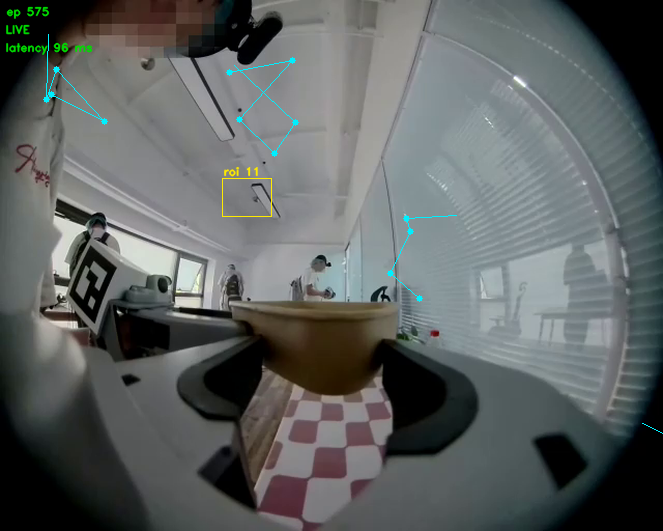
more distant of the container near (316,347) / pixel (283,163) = pixel (283,163)
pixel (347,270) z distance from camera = 3.8 m
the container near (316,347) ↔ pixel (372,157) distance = 2.0 m
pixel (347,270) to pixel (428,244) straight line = 3.1 m
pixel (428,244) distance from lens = 0.7 m
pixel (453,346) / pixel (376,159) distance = 1.7 m
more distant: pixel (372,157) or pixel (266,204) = pixel (266,204)
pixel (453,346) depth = 0.5 m
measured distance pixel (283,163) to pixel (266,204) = 0.9 m
